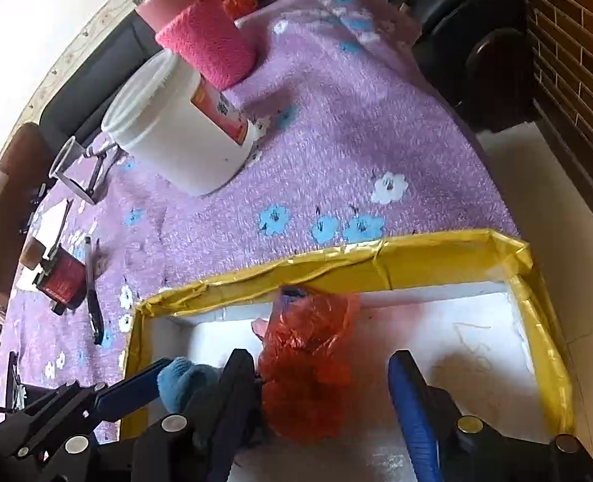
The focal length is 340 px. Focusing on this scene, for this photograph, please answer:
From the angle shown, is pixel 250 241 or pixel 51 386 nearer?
pixel 250 241

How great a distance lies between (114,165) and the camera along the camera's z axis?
1.529 ft

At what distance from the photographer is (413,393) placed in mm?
87

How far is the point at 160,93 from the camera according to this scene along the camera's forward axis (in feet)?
0.69

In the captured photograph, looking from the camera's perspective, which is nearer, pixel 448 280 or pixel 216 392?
pixel 216 392

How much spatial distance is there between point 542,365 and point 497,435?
0.04 m

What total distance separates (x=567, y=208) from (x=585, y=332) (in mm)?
364

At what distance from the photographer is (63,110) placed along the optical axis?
134.9cm

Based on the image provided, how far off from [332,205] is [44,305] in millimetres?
507

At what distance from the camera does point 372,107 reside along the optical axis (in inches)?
8.39

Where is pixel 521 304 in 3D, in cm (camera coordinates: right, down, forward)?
(7.4, 2.0, 9.4)

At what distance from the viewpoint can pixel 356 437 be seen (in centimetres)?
13.7

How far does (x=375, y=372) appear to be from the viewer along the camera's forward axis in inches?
5.76

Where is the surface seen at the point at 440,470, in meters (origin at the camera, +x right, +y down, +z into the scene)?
(0.032, 0.052, 0.060)

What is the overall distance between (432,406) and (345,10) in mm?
373

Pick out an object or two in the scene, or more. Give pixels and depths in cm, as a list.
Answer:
- blue sock (181, 382): 14.8 cm
- red bag (307, 374): 13.1 cm

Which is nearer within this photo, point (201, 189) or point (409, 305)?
point (409, 305)

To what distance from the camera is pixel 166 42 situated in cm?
30.6
